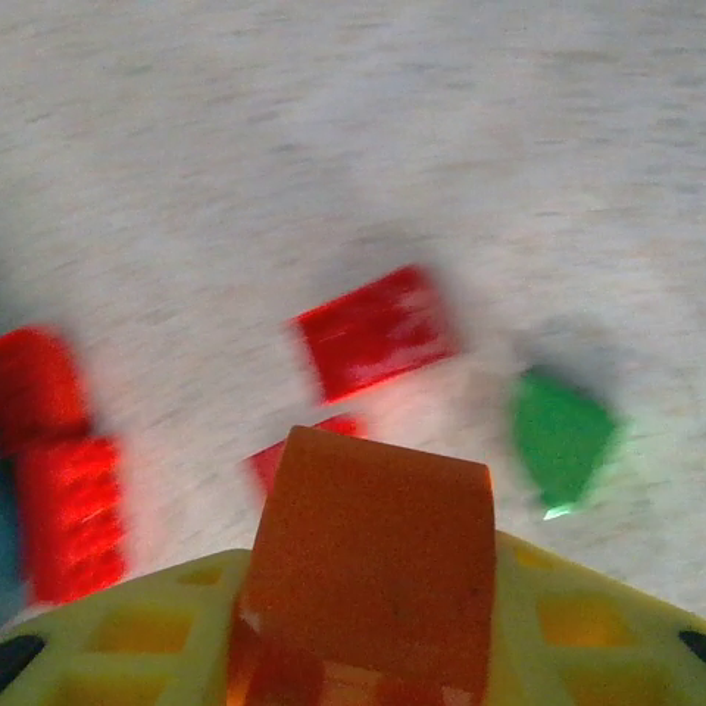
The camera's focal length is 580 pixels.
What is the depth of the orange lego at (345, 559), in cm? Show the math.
Real span ≈ 3.2 cm
Edges: (257, 541), (493, 590)
Apparent span = sqrt((493 - 257)^2 + (590 - 541)^2) = 241 px
Distance from the camera = focal length * real span / apparent span = 580 * 3.2 / 241 = 7.7 cm
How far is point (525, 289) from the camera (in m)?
0.19
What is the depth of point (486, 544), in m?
0.08
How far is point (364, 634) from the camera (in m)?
0.07
